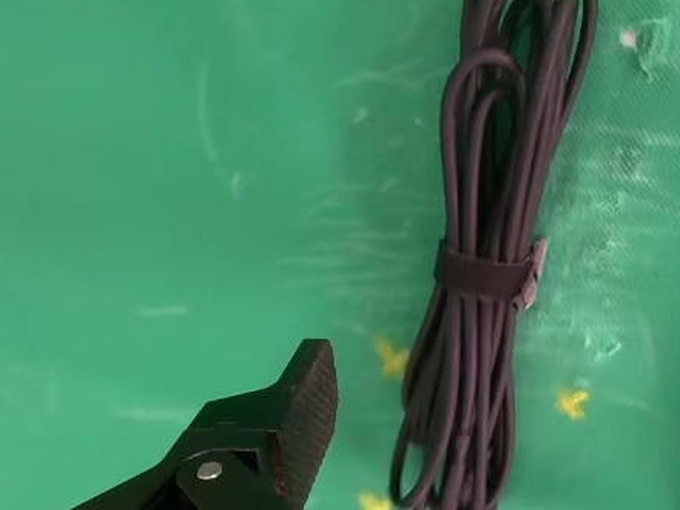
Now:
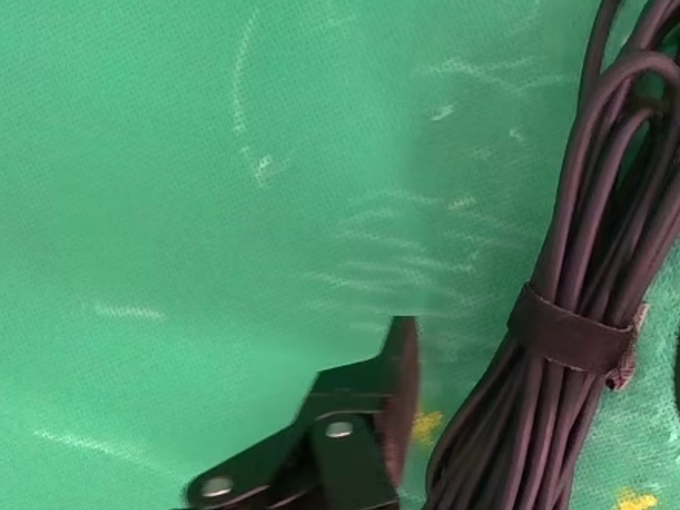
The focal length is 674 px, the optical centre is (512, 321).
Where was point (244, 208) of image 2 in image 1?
[227, 216]
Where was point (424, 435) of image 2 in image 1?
[397, 367]
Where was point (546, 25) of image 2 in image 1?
[425, 30]
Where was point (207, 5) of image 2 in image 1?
[167, 63]
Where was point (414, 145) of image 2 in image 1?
[344, 144]
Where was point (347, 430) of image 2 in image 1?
on the gripper
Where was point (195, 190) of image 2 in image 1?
[188, 208]
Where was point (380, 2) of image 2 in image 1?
[295, 36]
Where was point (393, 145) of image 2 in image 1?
[329, 147]
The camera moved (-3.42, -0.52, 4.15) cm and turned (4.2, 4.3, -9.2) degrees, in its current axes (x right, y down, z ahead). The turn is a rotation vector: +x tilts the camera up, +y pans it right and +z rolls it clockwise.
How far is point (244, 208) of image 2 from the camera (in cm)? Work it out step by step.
In image 1: (227, 216)
Lens distortion: small
With the camera's turn undone = (227, 216) rotated by (-4.2, -4.3, 9.2) degrees = (186, 214)
Parallax in x = 186 − 244 = -58 px
Pixels from centre = 186 − 512 = -326 px
Depth = (focal length × move right − pixels from centre × move ahead) / parallax = (674 × (-3.42) − (-326) × 4.15) / (-58) = (-2305.08 − (-1352.9)) / (-58) = -952.18 / (-58) = 16.4 cm
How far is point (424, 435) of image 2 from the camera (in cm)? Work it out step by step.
In image 1: (397, 367)
Lens distortion: small
With the camera's turn undone = (397, 367) rotated by (-4.2, -4.3, 9.2) degrees = (333, 394)
Parallax in x = 333 − 424 = -91 px
Pixels from centre = 333 − 512 = -179 px
Depth = (focal length × move right − pixels from centre × move ahead) / parallax = (674 × (-3.42) − (-179) × 4.15) / (-91) = (-2305.08 − (-742.85)) / (-91) = -1562.23 / (-91) = 17.2 cm
